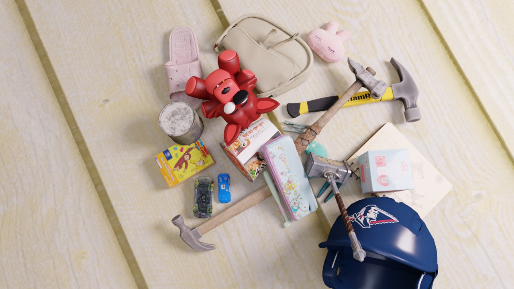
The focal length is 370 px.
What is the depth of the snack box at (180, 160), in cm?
93.1
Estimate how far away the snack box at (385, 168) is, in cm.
84.6
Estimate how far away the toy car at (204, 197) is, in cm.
92.1
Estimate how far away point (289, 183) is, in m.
0.850
